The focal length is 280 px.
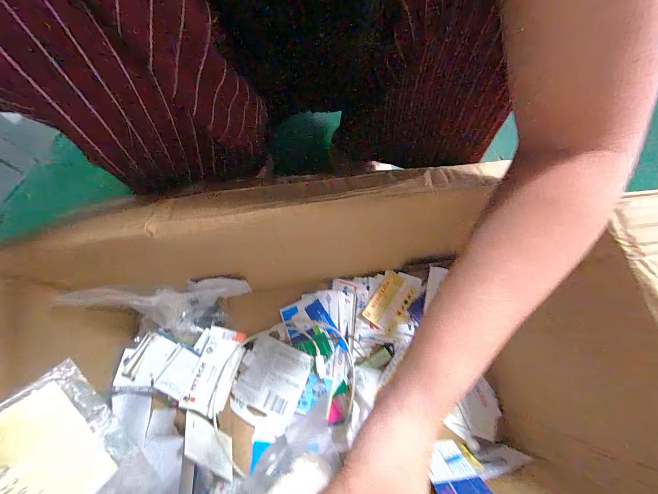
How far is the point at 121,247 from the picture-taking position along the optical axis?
32.3 centimetres

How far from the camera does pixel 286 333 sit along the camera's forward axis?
1.367 feet

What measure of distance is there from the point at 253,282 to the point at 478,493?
0.369 m

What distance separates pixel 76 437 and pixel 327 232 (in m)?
0.352

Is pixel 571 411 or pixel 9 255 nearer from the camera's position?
pixel 9 255

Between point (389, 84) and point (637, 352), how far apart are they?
0.323 meters

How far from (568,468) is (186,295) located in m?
0.483

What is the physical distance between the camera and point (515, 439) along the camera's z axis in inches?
14.20

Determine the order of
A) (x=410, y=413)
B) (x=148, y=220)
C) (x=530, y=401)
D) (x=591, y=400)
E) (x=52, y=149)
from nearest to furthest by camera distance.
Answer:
(x=410, y=413)
(x=148, y=220)
(x=52, y=149)
(x=591, y=400)
(x=530, y=401)

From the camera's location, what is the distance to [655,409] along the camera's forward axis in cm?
22.3

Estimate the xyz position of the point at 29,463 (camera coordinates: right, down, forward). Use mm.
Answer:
(-173, 125, 161)

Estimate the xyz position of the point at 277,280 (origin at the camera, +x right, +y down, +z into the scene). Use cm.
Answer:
(-8.1, 5.3, 43.6)

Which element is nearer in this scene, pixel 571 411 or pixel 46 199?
pixel 46 199

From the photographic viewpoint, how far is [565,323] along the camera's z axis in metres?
0.306

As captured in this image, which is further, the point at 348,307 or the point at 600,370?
the point at 348,307

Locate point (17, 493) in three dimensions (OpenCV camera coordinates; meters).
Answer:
(-0.170, 0.135, 0.152)

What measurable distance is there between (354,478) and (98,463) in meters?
0.169

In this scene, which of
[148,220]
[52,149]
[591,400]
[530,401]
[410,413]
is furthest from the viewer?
[530,401]

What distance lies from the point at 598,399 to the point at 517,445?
0.450ft

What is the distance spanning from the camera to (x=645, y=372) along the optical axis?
0.739 feet

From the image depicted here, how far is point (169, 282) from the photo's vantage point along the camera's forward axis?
1.162ft

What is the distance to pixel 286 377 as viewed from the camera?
1.280ft

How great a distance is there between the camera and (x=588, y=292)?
0.271m
